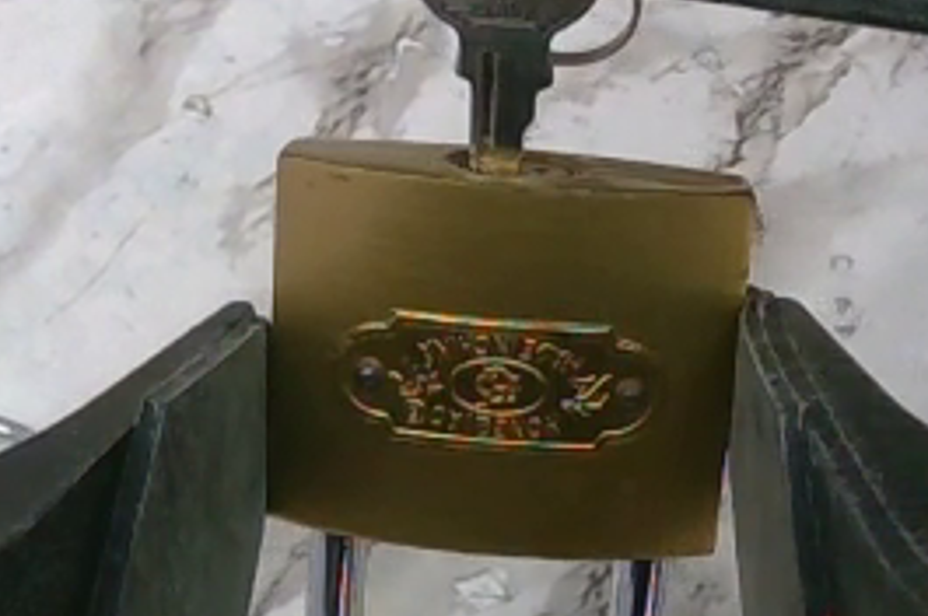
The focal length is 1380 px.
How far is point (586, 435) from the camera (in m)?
0.14
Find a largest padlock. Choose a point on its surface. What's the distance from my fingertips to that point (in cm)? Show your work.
Where the fingertips would meet: at (499, 333), depth ≈ 14.9 cm
Largest padlock: at (502, 344), depth ≈ 13.3 cm
Forward = object depth - fingertip depth = 13.3 - 14.9 = -1.6 cm
Right of the fingertips ≈ 0.1 cm
Down from the fingertips ≈ -0.1 cm
Straight-line distance = √(forward² + right² + down²) = √((-1.6)² + 0.1² + (-0.1)²) = 1.6 cm
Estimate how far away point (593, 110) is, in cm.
36.2
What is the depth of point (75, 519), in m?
0.09
